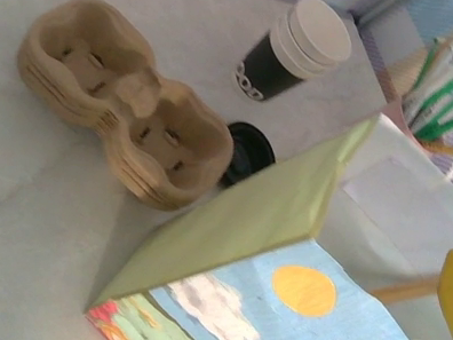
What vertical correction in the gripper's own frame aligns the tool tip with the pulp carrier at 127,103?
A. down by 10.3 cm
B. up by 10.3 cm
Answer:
A
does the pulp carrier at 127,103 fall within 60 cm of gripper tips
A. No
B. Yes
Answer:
B
